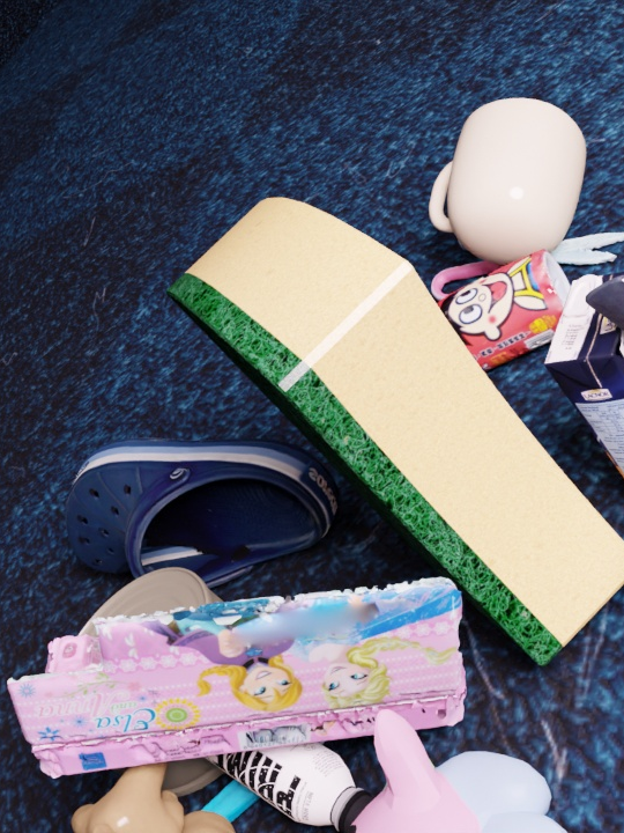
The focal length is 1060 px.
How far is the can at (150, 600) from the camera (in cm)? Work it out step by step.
Endpoints: (136, 578), (219, 777)
Real size ≈ 13.9 cm
Size in pixels = sqrt((219 - 136)^2 + (777 - 578)^2) = 216 px
Depth = focal length * real size / size in pixels = 1060 * 13.9 / 216 = 68.2 cm
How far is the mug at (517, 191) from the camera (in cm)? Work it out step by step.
Endpoints: (508, 98), (507, 263)
Real size ≈ 12.4 cm
Size in pixels = sqrt((508 - 507)^2 + (263 - 98)^2) = 165 px
Depth = focal length * real size / size in pixels = 1060 * 12.4 / 165 = 79.7 cm
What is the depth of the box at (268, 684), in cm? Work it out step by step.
Endpoints: (15, 704), (459, 646)
Real size ≈ 23.8 cm
Size in pixels = sqrt((459 - 15)^2 + (704 - 646)^2) = 448 px
Depth = focal length * real size / size in pixels = 1060 * 23.8 / 448 = 56.3 cm
